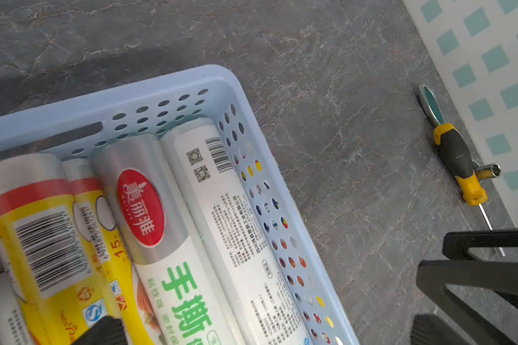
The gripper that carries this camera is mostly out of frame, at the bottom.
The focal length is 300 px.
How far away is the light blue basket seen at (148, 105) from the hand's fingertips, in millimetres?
approximately 149 mm

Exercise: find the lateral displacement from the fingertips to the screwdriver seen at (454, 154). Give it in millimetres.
252 mm to the right

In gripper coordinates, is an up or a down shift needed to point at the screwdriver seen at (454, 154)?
down

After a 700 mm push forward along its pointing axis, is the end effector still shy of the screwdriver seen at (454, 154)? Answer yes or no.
no

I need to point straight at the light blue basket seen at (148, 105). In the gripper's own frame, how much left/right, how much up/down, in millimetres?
73 mm to the left and 34 mm up

